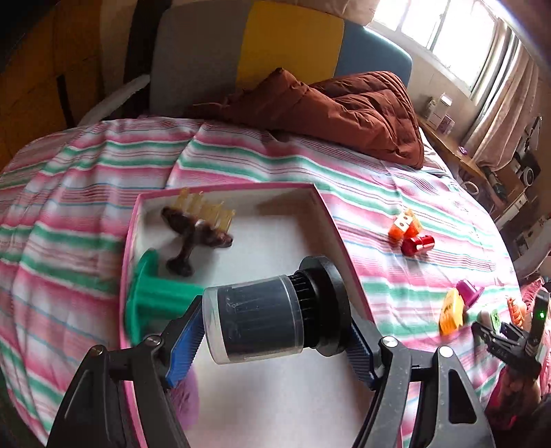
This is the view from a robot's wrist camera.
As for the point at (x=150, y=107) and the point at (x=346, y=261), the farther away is the point at (x=150, y=107).
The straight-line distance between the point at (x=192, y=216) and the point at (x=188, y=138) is 21.0 centimetres.
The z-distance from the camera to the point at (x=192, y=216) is 14.3 centimetres.
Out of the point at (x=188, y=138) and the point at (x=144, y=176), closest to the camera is the point at (x=144, y=176).
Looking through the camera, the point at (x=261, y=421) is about 11.8 centimetres away.
